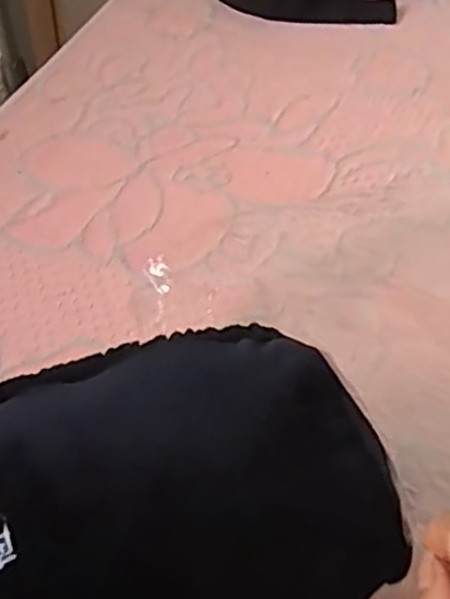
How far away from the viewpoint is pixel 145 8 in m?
0.654

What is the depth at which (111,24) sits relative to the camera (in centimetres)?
63.7

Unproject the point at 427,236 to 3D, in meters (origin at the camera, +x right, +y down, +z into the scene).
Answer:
(0.141, -0.048, 0.532)

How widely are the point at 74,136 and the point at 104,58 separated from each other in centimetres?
9.5

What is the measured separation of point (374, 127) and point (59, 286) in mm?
290

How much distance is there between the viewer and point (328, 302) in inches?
19.50

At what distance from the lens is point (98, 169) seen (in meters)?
0.548

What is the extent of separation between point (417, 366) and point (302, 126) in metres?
0.226

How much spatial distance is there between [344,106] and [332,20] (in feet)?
0.387

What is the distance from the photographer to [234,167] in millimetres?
558

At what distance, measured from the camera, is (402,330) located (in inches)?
19.07

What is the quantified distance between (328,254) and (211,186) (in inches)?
4.05

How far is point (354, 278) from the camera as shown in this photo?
509 millimetres

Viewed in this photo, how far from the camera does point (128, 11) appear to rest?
648mm

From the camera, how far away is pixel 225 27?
651 millimetres

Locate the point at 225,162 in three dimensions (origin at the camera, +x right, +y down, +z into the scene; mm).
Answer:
(-1, -111, 560)

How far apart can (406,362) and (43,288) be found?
0.244 meters

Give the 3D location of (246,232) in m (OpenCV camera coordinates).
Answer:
(0.014, -0.050, 0.523)
